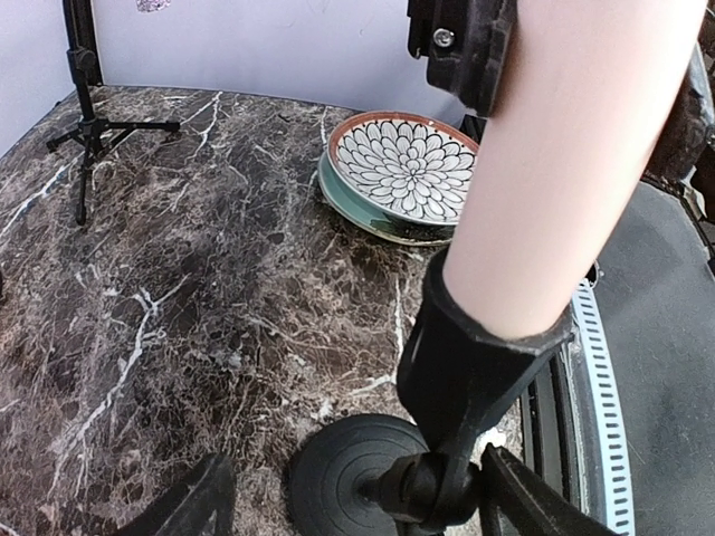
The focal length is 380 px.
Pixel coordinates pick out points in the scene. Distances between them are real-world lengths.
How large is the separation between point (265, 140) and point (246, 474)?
39.3cm

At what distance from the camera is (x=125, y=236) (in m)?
0.34

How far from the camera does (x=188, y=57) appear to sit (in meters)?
0.57

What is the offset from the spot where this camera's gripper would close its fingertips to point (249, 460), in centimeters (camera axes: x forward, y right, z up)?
(15.1, -7.2, -8.1)

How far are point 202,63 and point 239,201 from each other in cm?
37.4

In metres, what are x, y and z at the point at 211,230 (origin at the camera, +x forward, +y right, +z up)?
(0.366, -0.136, 0.039)

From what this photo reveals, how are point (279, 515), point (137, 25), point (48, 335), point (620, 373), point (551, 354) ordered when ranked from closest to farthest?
point (551, 354), point (279, 515), point (48, 335), point (620, 373), point (137, 25)

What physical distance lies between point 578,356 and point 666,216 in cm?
48.4

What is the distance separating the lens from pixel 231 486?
0.08 m

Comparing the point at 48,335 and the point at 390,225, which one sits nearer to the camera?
the point at 48,335

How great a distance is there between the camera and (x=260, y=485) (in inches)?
9.19

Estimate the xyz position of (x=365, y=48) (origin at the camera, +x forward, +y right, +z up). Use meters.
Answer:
(0.545, 0.028, 0.353)

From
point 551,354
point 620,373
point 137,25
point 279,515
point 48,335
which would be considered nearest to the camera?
point 551,354

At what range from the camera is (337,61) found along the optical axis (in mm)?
568

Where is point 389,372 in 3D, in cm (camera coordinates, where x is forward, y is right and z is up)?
(30.4, 3.3, -8.4)

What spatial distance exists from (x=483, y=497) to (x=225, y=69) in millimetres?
700

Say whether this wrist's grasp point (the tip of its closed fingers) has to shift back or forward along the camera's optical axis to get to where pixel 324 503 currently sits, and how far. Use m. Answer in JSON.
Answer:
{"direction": "forward", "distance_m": 0.128}

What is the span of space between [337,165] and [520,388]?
341 millimetres

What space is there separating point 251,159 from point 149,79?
385 millimetres

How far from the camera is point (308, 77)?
1.949 feet

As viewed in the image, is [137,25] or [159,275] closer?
[159,275]

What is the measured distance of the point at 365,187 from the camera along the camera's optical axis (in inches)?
16.20

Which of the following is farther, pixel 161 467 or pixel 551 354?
pixel 161 467

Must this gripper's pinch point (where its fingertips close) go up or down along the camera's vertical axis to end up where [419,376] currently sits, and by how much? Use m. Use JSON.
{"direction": "up", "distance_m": 0.027}

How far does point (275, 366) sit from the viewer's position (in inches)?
11.48

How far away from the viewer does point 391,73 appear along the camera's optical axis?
1.881 ft

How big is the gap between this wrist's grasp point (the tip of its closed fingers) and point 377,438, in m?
0.17
